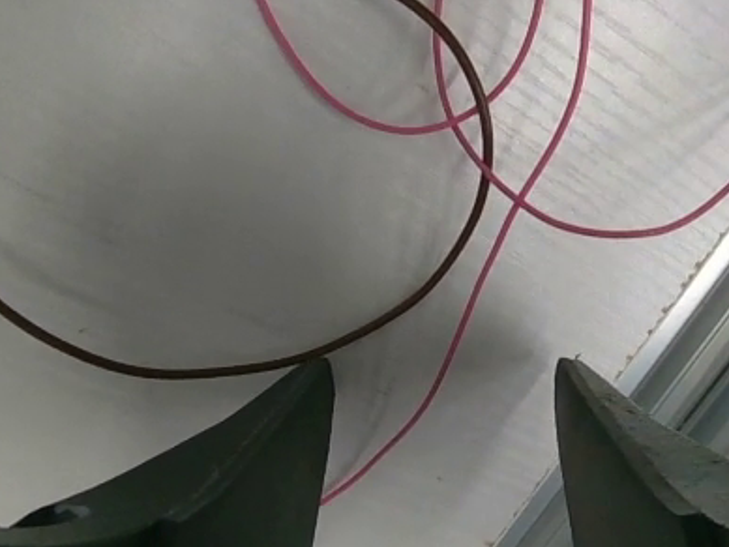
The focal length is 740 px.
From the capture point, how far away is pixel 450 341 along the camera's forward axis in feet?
0.48

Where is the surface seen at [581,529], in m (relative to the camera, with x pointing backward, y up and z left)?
(-0.114, -0.042, -0.035)

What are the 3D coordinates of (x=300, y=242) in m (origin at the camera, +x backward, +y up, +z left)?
(-0.137, 0.005, 0.013)

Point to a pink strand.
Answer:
[505,233]

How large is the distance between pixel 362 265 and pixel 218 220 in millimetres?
28

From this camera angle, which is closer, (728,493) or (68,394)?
(728,493)

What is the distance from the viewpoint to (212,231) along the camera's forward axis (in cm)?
13.5

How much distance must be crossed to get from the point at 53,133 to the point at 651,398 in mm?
131

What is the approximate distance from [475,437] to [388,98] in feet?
0.25

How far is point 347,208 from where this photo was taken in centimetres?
13.5

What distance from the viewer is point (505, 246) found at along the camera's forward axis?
0.14m

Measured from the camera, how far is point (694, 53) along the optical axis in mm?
129

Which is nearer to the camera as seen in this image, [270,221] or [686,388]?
[270,221]

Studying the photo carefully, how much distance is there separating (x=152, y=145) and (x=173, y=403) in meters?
0.05

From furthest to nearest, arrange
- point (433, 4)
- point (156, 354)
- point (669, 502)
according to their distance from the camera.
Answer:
point (156, 354), point (433, 4), point (669, 502)

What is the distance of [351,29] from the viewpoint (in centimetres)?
12.3

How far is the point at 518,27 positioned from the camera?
125 millimetres

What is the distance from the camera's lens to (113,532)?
0.06 meters
